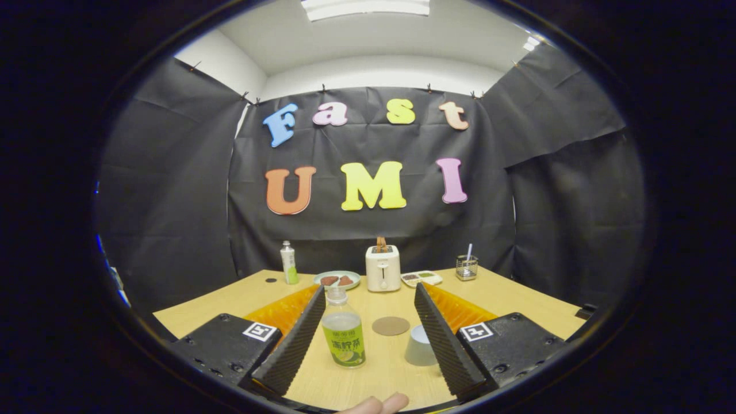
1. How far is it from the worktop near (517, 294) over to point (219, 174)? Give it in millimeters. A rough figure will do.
1496
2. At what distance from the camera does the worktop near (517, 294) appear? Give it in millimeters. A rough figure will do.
371
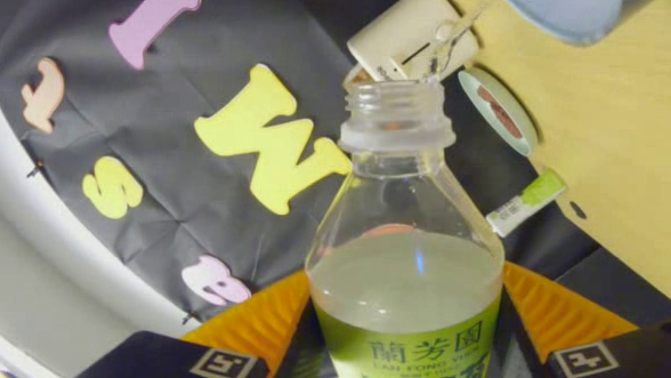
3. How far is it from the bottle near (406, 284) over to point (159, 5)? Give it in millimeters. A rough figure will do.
902
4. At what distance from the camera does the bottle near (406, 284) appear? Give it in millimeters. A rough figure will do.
93
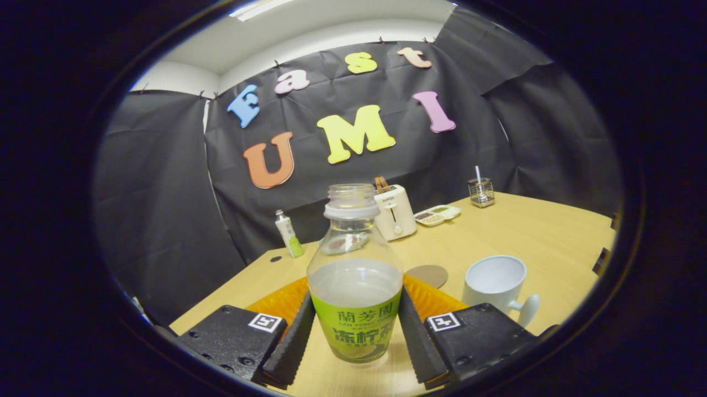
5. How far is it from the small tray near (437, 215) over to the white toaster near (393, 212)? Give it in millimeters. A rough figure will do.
203
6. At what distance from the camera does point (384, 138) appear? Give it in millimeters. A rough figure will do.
772
